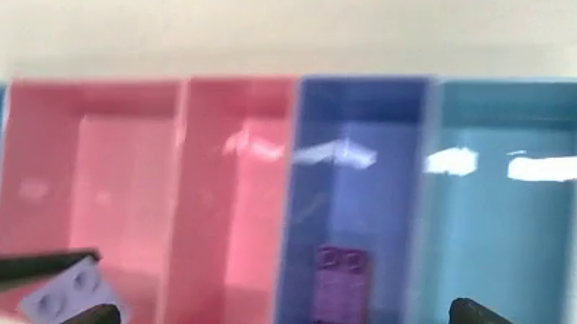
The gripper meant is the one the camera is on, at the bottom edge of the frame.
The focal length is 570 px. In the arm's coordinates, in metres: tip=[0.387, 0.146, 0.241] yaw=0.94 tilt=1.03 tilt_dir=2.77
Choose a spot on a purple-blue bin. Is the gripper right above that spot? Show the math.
Purple-blue bin: at (363, 151)
Where the gripper would land: (411, 305)
Gap right in the image ≈ -0.042 m
Gap up in the image ≈ 0.098 m
Image right, in the arm's axes = (cos(yaw), sin(yaw)) = (cos(0.94), sin(0.94)) = (0.590, 0.808)
Image up, in the arm's axes = (-sin(yaw), cos(yaw)) = (-0.808, 0.590)
Move = gap right × image right + gap up × image up = -0.042 × (0.590, 0.808) + 0.098 × (-0.808, 0.590) = (-0.104, 0.024) m
Target = tip + move = (0.387, 0.146) + (-0.104, 0.024) = (0.283, 0.170) m
Length of the move = √((-0.104)² + 0.024²) = 0.107 m
Lined up (within 0.02 m)? 0.107 ≥ 0.02, so no
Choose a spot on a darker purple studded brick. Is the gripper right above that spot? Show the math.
Darker purple studded brick: at (340, 298)
Where the gripper would land: (411, 305)
Gap right in the image ≈ -0.055 m
Gap up in the image ≈ 0.003 m
Image right, in the arm's axes = (cos(yaw), sin(yaw)) = (cos(0.94), sin(0.94)) = (0.590, 0.808)
Image up, in the arm's axes = (-sin(yaw), cos(yaw)) = (-0.808, 0.590)
Move = gap right × image right + gap up × image up = -0.055 × (0.590, 0.808) + 0.003 × (-0.808, 0.590) = (-0.035, -0.043) m
Target = tip + move = (0.387, 0.146) + (-0.035, -0.043) = (0.352, 0.103) m
Length of the move = √((-0.035)² + (-0.043)²) = 0.055 m
Lined up (within 0.02 m)? 0.055 ≥ 0.02, so no
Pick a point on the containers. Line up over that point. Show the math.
Containers: at (185, 164)
Where the gripper would land: (411, 305)
Gap right in the image ≈ -0.136 m
Gap up in the image ≈ 0.086 m
Image right, in the arm's axes = (cos(yaw), sin(yaw)) = (cos(0.94), sin(0.94)) = (0.590, 0.808)
Image up, in the arm's axes = (-sin(yaw), cos(yaw)) = (-0.808, 0.590)
Move = gap right × image right + gap up × image up = -0.136 × (0.590, 0.808) + 0.086 × (-0.808, 0.590) = (-0.150, -0.059) m
Target = tip + move = (0.387, 0.146) + (-0.150, -0.059) = (0.237, 0.087) m
Length of the move = √((-0.150)² + (-0.059)²) = 0.161 m
Already lined up (within 0.02 m)? 0.161 ≥ 0.02, so no
